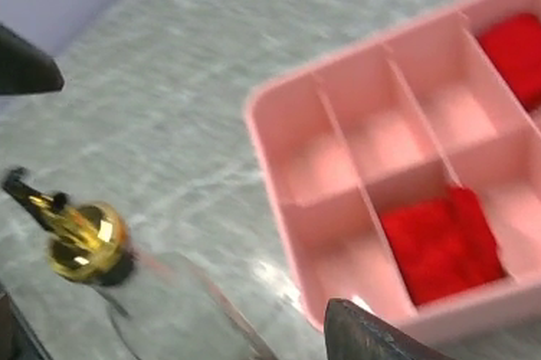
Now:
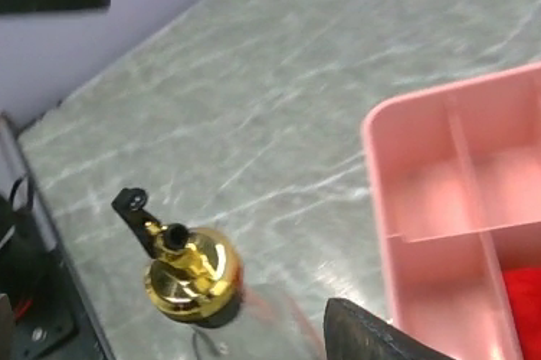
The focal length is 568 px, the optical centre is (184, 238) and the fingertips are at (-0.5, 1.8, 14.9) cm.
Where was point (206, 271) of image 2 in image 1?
[91, 232]
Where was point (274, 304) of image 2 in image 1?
[172, 267]
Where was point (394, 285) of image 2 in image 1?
[293, 247]
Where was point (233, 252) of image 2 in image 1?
[121, 219]
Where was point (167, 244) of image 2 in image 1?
[53, 211]
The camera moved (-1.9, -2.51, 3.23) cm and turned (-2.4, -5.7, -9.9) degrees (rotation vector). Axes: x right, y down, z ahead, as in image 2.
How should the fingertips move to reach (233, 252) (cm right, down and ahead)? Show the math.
Same point in image 1: (121, 219)
Lens distortion: small
Corrected for the turn = (121, 219) rotated by (2.4, 5.7, 9.9) degrees = (184, 190)
Shift in y = 190 − 252 = -62 px
Pixels from centre = 190 − 238 = -48 px
Depth = (focal length × move down − pixels from centre × move ahead) / shift = (568 × (-2.51) − (-48) × 3.23) / (-62) = (-1425.68 − (-155.04)) / (-62) = -1270.64 / (-62) = 20.5 cm
Right of the camera = (x − centre x) × depth / focal length = (233 − 184) × 20.5 / 568 = 1.8 cm
Down from the camera = (y − centre y) × depth / focal length = (252 − 238) × 20.5 / 568 = 0.5 cm
Offset = (right, down, depth) − fingertips = (1.8, 0.5, 20.5) − (-0.5, 1.8, 14.9) = (2.3, -1.3, 5.6) cm
Between the fingers? no
